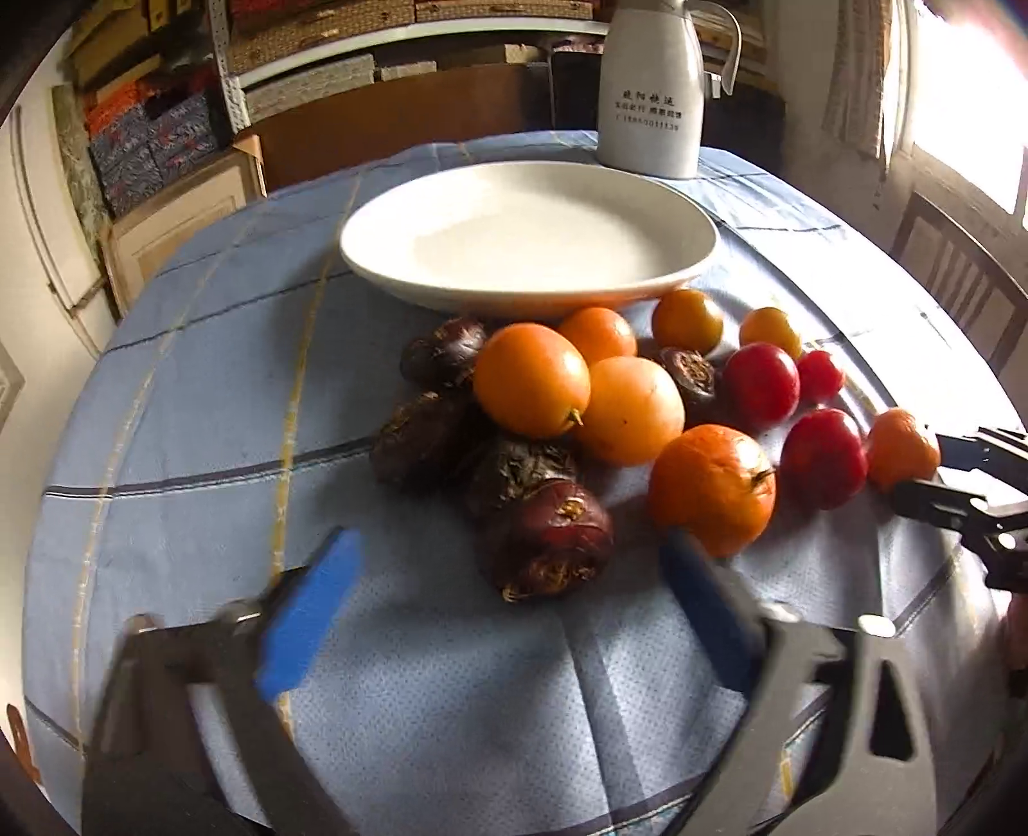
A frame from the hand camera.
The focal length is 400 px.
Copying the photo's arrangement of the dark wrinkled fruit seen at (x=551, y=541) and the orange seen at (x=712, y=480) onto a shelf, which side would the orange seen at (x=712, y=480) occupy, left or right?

right

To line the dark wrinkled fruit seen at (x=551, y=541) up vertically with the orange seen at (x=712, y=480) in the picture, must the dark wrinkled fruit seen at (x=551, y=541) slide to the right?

yes

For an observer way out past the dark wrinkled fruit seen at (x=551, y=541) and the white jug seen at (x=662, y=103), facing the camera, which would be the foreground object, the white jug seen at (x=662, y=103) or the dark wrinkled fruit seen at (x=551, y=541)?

the white jug

